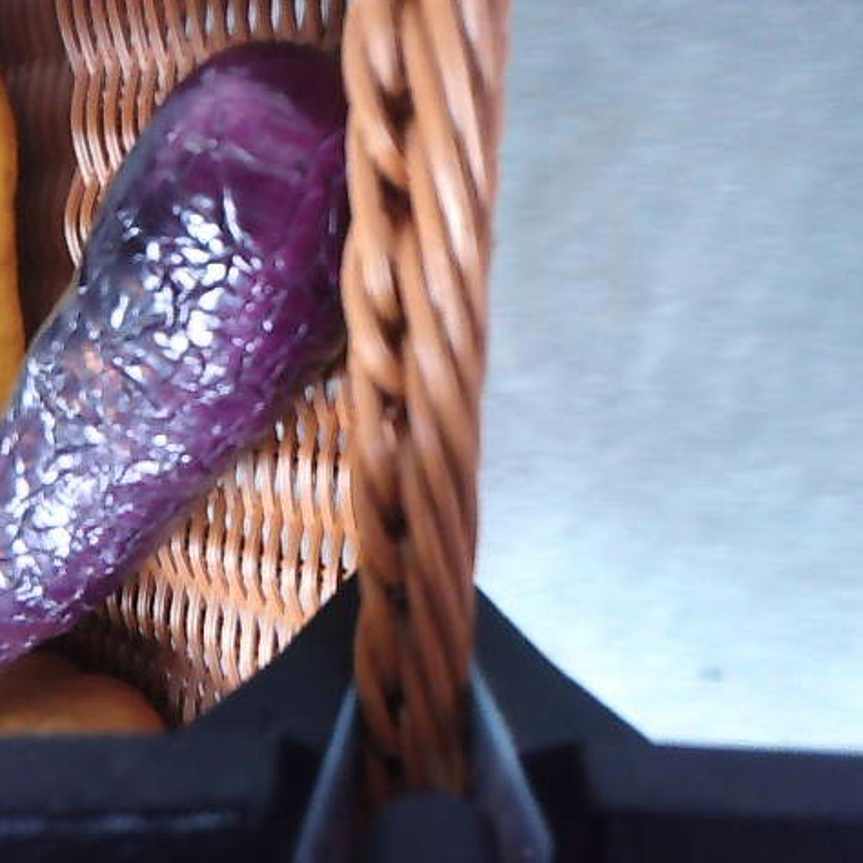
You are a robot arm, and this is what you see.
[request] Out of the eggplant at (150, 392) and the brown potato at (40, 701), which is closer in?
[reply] eggplant
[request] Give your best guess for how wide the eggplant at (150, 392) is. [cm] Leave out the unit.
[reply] 4.0
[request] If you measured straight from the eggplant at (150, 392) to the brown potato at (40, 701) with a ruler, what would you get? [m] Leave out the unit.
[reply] 0.108
